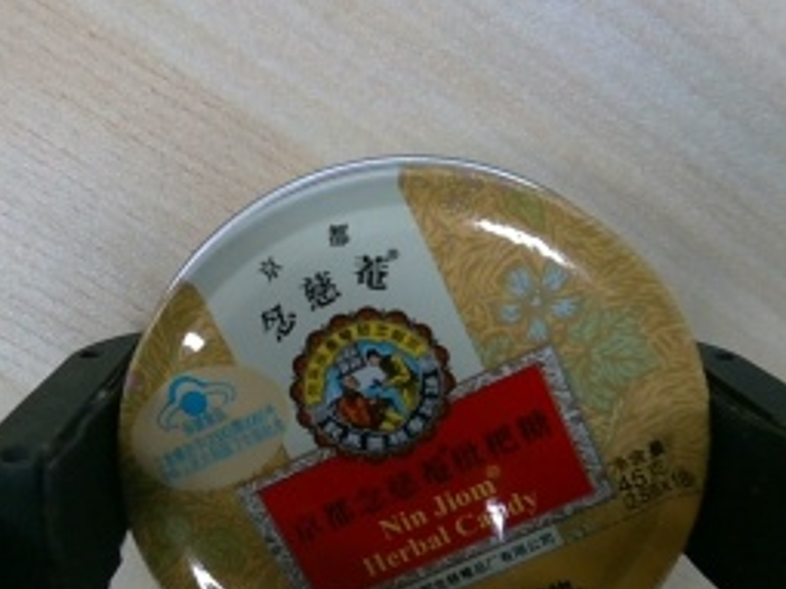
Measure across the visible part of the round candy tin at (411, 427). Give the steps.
Physical span ≈ 6.1 cm
Opposite edges: (121, 427), (707, 427)
Span in the image = 707 - 121 = 586 px
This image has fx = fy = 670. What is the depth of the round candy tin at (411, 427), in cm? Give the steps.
Depth = focal length · physical span / span in the image = 670 · 6.1 / 586 = 7.0 cm
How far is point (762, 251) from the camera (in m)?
0.097
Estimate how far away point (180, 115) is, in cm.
9.3
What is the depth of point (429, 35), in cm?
9.0
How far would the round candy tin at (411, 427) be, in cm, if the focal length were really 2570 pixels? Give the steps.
Depth = focal length · physical span / span in the image = 2570 · 6.1 / 586 = 26.8 cm
